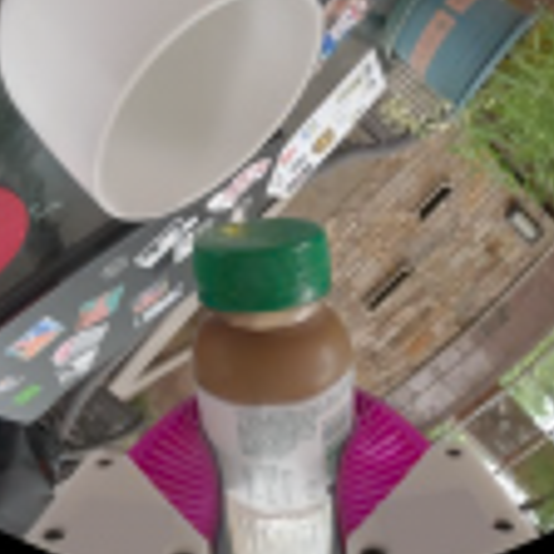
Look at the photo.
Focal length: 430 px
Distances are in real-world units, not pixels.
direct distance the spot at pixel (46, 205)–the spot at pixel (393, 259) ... 11 feet
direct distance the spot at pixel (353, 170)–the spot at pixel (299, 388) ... 11 feet
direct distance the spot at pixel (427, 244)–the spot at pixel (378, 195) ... 2 feet
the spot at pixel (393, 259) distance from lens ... 11 feet
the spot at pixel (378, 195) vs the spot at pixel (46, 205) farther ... the spot at pixel (378, 195)
